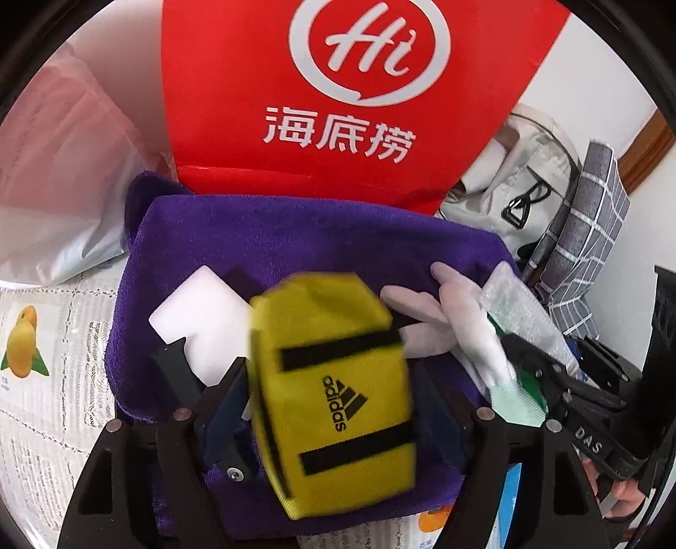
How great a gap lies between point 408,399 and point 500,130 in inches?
9.53

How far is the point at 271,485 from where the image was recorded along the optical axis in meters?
0.118

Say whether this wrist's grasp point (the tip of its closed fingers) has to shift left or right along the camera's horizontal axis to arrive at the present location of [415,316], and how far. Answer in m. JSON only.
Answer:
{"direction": "right", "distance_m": 0.059}

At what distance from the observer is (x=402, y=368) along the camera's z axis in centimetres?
9.9

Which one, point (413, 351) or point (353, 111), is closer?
point (353, 111)

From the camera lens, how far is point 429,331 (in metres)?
0.176

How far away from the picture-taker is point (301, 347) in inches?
3.77

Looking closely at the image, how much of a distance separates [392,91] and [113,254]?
0.220 m

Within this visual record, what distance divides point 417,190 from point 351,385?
6.51 inches

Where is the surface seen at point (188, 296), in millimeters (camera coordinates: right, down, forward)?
(-81, 2, 128)

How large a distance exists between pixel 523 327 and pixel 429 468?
0.389 feet

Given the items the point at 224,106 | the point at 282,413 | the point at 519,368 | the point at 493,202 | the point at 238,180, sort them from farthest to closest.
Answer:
the point at 493,202
the point at 238,180
the point at 519,368
the point at 224,106
the point at 282,413

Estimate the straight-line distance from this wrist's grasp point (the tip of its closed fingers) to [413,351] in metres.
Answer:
0.073

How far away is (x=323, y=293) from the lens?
0.333 ft

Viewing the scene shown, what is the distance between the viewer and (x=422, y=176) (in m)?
0.178

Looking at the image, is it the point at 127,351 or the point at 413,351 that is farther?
the point at 413,351

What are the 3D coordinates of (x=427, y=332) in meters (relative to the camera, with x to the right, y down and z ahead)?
(0.067, 0.028, 0.176)

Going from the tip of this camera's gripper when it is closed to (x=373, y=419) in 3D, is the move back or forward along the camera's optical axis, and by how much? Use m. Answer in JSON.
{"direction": "back", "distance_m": 0.039}

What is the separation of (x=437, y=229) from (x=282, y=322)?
0.582 feet

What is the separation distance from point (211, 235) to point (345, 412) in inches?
5.61

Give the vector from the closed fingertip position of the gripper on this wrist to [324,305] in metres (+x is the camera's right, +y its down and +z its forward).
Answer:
(-0.004, -0.030, -0.030)

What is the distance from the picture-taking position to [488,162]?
0.642ft

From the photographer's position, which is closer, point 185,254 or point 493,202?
point 185,254

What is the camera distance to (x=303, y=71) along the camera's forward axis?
0.099 m

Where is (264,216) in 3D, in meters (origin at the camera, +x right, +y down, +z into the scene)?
(-0.049, -0.054, 0.173)

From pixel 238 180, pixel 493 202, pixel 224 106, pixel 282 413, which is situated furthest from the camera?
pixel 493 202

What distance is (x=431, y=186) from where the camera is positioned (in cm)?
18.8
